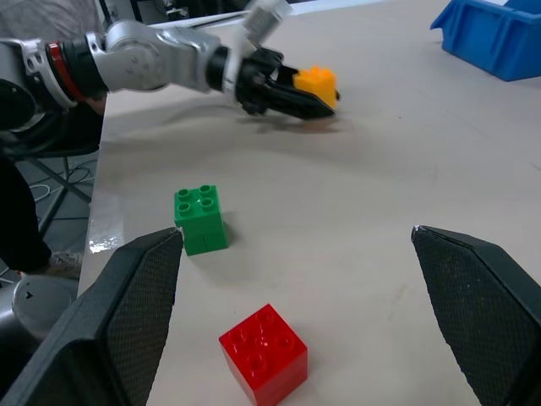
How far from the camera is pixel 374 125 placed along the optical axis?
365 millimetres

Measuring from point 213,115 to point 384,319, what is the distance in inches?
12.20

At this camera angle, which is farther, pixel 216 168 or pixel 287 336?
pixel 216 168

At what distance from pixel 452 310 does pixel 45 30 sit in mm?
1084

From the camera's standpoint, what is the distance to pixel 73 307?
63 millimetres

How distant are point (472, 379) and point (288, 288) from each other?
0.475 feet

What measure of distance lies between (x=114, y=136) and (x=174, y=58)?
0.121m

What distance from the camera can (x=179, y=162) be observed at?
337 mm

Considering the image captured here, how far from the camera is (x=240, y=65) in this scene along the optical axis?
340mm

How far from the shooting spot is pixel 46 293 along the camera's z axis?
0.378 m

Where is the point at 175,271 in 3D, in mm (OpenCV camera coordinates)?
(-26, 20, 95)

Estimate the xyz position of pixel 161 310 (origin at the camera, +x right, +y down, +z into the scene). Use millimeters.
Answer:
(-26, 27, 82)

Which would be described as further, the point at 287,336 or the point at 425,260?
the point at 287,336

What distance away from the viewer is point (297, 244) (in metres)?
0.243

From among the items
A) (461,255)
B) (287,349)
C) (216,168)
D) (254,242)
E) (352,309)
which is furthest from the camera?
(216,168)

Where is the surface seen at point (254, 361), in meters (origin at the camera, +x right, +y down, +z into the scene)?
(-0.005, 0.070, 0.146)

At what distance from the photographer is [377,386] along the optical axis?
164mm

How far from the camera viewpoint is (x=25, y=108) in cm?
32.2

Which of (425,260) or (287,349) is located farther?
(287,349)

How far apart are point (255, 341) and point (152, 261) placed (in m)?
0.092

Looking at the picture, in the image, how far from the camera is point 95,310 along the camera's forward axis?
0.060m

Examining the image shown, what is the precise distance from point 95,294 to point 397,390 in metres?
0.155

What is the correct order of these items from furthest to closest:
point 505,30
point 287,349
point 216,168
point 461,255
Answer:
point 505,30
point 216,168
point 287,349
point 461,255
